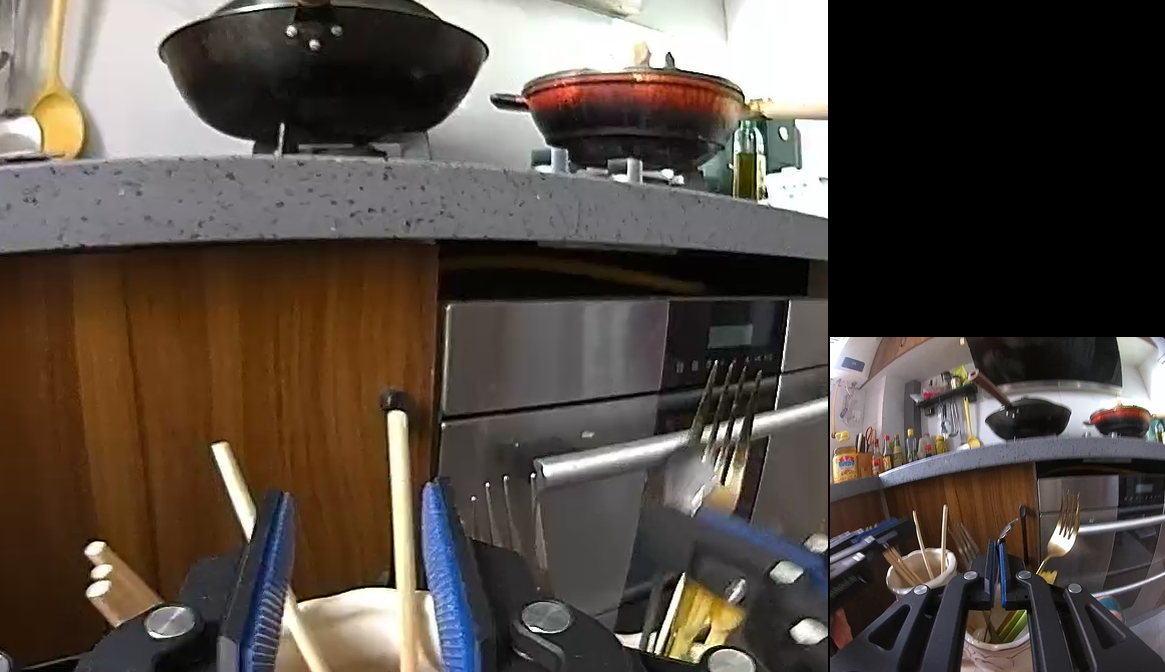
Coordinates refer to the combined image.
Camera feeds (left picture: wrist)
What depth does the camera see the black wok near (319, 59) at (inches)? It's 20 in away.
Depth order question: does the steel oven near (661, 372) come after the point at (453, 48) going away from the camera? No.
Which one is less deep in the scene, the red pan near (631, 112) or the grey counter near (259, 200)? The grey counter, by the look of it.
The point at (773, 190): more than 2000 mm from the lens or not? No.
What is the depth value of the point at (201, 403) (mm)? 336 mm.
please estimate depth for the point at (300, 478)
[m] Depth: 0.37 m.
